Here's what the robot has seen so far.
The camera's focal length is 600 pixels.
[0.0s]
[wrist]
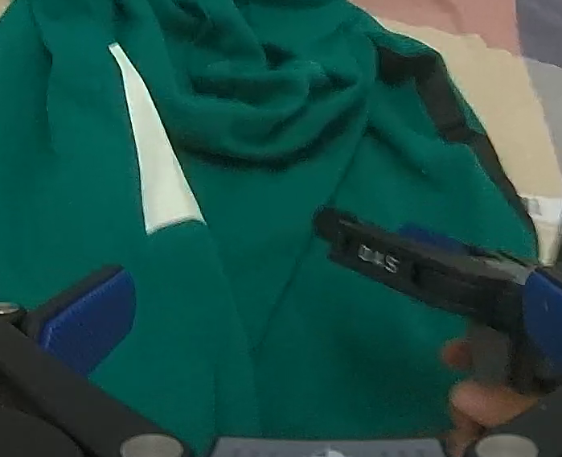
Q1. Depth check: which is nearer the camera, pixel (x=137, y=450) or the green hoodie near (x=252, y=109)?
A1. pixel (x=137, y=450)

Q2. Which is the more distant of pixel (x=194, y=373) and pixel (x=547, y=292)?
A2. pixel (x=194, y=373)

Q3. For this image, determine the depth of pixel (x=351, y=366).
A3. 41.0 centimetres

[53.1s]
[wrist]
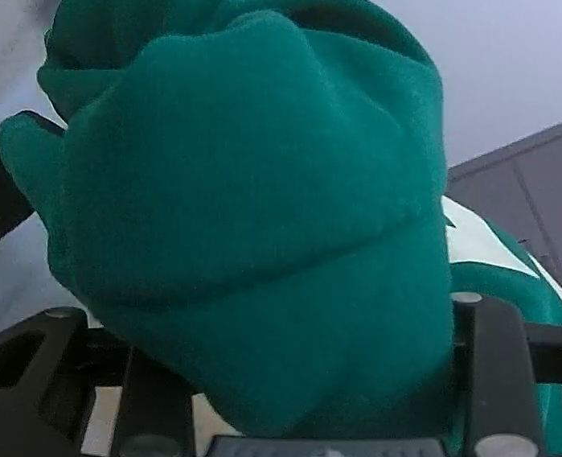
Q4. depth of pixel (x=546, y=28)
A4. 162.0 centimetres

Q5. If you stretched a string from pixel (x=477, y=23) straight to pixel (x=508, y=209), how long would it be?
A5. 57.2 centimetres

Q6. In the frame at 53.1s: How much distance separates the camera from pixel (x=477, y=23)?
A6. 161.7 centimetres

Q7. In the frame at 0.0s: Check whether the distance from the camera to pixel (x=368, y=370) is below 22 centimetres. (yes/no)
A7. no

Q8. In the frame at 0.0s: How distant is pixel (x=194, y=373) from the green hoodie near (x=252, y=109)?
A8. 21.4 centimetres

